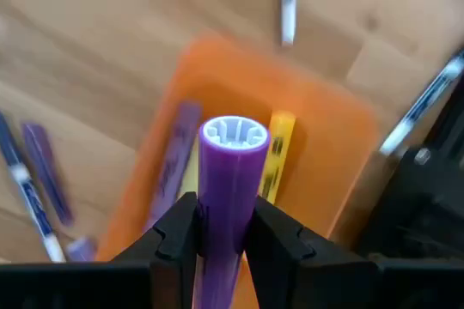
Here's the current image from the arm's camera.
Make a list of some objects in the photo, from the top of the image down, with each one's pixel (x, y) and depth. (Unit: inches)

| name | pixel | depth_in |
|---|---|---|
| black and white pen | [287, 28] | 8.6 |
| yellow marker | [281, 126] | 8.3 |
| orange plastic tray | [334, 136] | 9.3 |
| purple marker cap | [39, 148] | 8.6 |
| yellow marker | [189, 183] | 9.0 |
| purple marker cap | [85, 248] | 9.1 |

